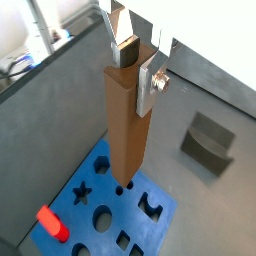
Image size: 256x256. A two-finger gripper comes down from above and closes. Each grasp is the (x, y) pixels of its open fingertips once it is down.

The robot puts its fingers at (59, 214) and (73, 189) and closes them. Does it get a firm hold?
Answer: No

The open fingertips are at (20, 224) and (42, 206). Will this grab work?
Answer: No

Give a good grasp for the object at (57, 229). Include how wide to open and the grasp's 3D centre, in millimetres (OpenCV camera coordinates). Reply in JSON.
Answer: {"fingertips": [[46, 238], [62, 213]], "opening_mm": 42, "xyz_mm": [-141, 146, 313]}

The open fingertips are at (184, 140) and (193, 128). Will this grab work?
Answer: No

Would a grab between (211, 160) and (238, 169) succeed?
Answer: No

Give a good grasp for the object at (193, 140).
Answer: [[207, 169], [218, 151]]

